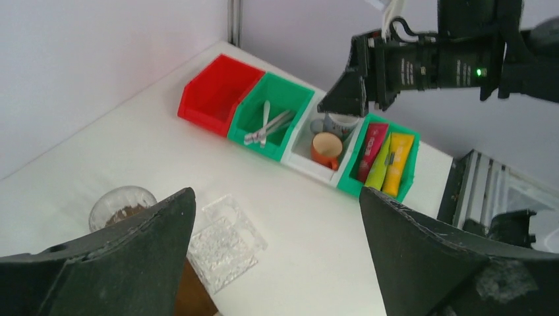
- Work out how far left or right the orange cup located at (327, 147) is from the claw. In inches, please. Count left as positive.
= -3.7
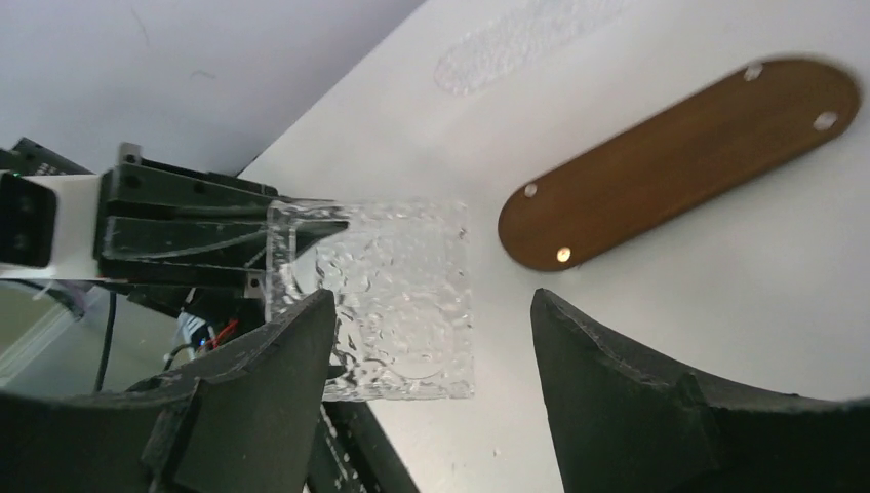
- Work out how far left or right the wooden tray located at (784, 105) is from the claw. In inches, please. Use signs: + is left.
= -11.3
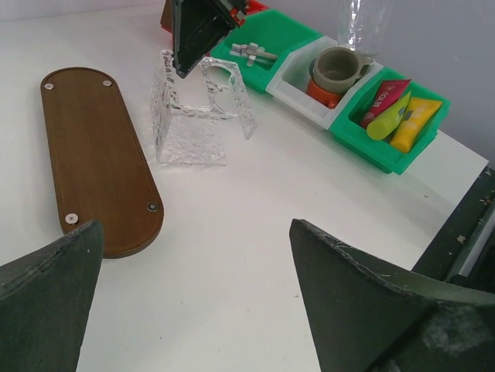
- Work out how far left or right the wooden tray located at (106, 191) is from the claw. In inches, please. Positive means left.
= 3.8
